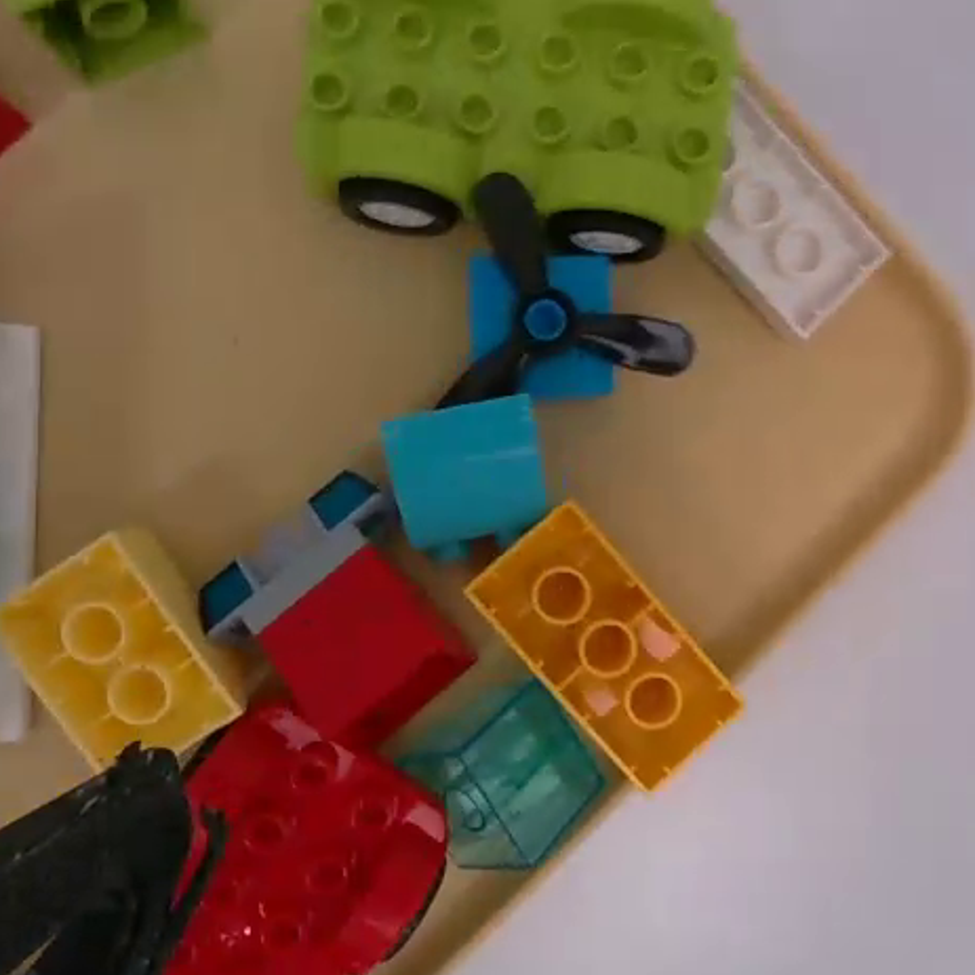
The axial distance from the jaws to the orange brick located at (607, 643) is 8.5 centimeters.
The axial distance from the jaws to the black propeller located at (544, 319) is 10.8 centimeters.
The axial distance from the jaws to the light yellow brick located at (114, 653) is 7.1 centimeters.
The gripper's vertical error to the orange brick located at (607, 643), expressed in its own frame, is 4.1 centimeters down.
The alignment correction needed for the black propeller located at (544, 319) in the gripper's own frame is 0.8 centimeters left and 2.8 centimeters up.
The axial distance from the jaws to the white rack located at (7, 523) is 9.6 centimeters.
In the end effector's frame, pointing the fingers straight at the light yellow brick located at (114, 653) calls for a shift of 10.0 centimeters left and 3.4 centimeters down.
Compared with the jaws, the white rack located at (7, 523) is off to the left.
